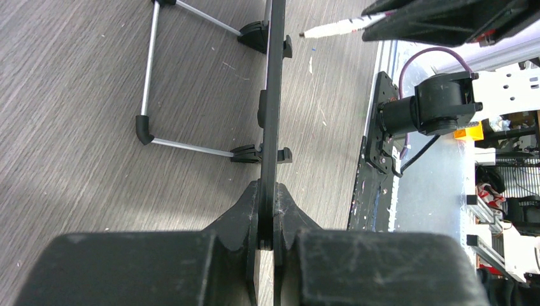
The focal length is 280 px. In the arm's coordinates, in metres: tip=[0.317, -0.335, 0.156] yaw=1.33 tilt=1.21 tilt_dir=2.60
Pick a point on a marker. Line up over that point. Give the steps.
Marker: pixel (349, 25)
Where the gripper would land: (175, 200)
Offset right in the image ≈ 0.081 m
Offset up in the image ≈ 0.137 m
Image right, in the arm's axes = (cos(yaw), sin(yaw)) = (cos(1.33), sin(1.33)) = (0.238, 0.971)
Image up, in the arm's axes = (-sin(yaw), cos(yaw)) = (-0.971, 0.238)
Move = offset right × image right + offset up × image up = 0.081 × (0.238, 0.971) + 0.137 × (-0.971, 0.238) = (-0.114, 0.111) m
New position = tip + move = (0.317, -0.335) + (-0.114, 0.111) = (0.203, -0.224) m
Length of the move = √((-0.114)² + 0.111²) = 0.159 m
Lined up before the move (within 0.02 m)? 0.159 ≥ 0.02, so no
